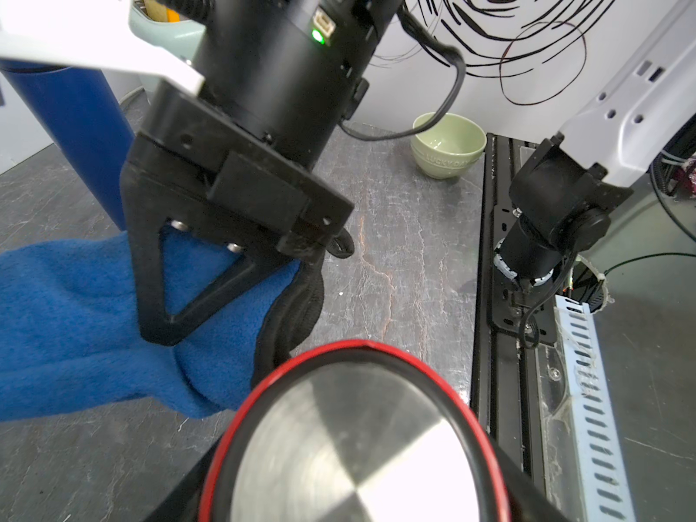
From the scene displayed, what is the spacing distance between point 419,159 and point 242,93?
40.4 centimetres

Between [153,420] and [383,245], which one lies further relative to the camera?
[383,245]

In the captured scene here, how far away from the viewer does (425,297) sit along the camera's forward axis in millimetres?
353

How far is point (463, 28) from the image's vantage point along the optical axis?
479 millimetres

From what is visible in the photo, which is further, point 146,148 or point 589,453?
point 589,453

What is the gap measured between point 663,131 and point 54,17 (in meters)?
0.354

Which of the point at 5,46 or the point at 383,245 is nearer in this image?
the point at 5,46

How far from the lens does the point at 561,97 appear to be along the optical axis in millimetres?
505

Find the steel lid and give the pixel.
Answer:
[357,443]

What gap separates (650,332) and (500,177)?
0.285m

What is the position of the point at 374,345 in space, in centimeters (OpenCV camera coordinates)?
(0.7, 2.1, 7.7)

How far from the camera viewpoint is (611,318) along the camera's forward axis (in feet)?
1.126

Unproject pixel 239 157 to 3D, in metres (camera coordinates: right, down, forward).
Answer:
(-0.030, -0.027, 0.081)

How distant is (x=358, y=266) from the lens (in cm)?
37.5

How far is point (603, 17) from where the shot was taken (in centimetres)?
42.2

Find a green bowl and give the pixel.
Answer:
[448,148]

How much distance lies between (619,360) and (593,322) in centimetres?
4.4

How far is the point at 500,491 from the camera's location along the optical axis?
61mm

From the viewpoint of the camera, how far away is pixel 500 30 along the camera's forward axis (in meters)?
0.466
